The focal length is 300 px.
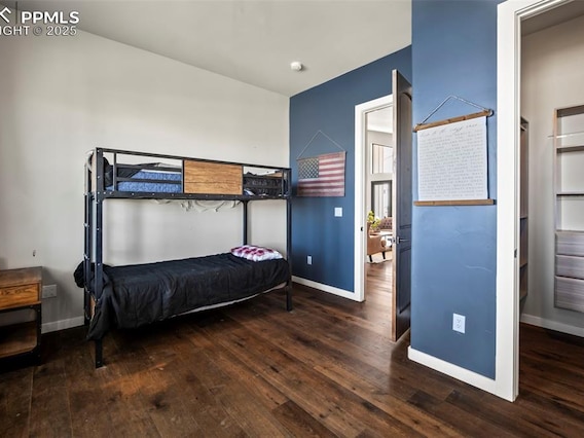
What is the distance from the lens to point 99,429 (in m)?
1.49

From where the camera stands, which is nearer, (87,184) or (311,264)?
(87,184)

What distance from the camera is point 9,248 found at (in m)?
2.39

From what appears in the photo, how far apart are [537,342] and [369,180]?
444 centimetres

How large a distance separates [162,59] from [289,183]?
1.94 metres

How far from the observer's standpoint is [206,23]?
2635mm

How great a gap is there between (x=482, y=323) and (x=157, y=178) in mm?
2542

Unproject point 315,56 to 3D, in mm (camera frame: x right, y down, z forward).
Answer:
(245, -1779, 3262)

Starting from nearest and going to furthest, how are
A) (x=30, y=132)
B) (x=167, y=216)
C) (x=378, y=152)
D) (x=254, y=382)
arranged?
(x=254, y=382)
(x=30, y=132)
(x=167, y=216)
(x=378, y=152)

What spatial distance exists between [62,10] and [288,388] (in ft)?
11.3

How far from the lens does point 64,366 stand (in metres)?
2.06

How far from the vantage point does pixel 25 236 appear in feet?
8.06

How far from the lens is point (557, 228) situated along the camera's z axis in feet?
9.20

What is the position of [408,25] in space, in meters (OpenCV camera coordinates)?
(1.04, -1.74, 2.72)

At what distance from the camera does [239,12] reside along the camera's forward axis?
8.20 ft

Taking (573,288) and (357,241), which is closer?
(573,288)

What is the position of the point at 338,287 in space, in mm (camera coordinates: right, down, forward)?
(591, 877, 3842)

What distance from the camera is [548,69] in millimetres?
2840

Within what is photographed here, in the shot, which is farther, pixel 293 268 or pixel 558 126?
pixel 293 268

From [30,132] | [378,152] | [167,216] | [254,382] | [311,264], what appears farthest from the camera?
[378,152]

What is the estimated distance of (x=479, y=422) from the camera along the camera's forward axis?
63.8 inches

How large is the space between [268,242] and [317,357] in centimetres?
222

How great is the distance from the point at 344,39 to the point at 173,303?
2.92 meters
